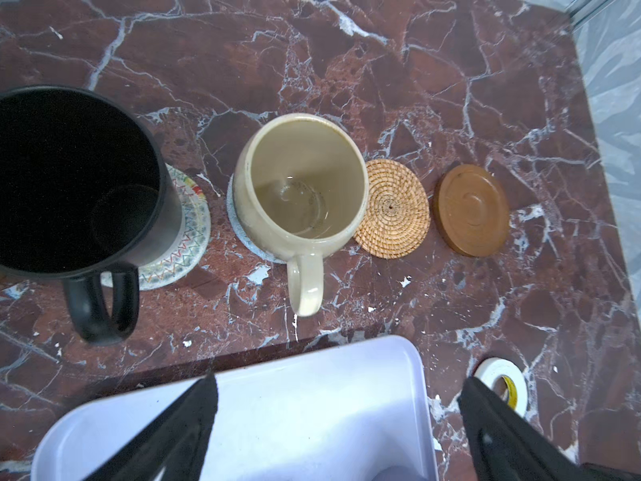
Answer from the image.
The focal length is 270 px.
Of the black cup at (53, 178) and the cream-yellow cup at (300, 183), the shallower in depth is the black cup.
Of the cream woven coaster at (192, 233) and the amber-brown coaster at (472, 211), the one with the larger depth is the amber-brown coaster.
The point at (501, 269) sits 33.2 centimetres from the camera.
